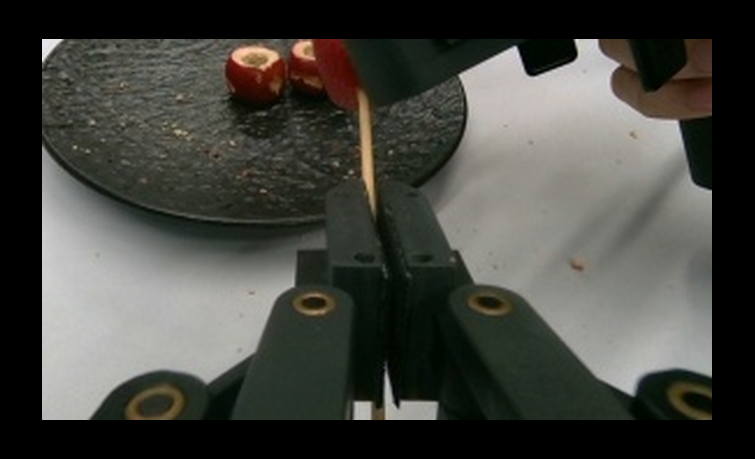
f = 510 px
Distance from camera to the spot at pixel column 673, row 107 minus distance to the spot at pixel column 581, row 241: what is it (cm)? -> -4.7 cm
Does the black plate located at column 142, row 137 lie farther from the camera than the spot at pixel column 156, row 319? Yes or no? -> yes
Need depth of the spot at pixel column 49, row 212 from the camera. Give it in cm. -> 19.3 cm
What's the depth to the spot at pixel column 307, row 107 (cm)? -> 25.5 cm
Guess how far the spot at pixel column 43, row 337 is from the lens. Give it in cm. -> 15.9 cm
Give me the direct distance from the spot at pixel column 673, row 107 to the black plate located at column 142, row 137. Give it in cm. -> 21.1 cm
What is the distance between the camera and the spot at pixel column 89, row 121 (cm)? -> 20.7 cm
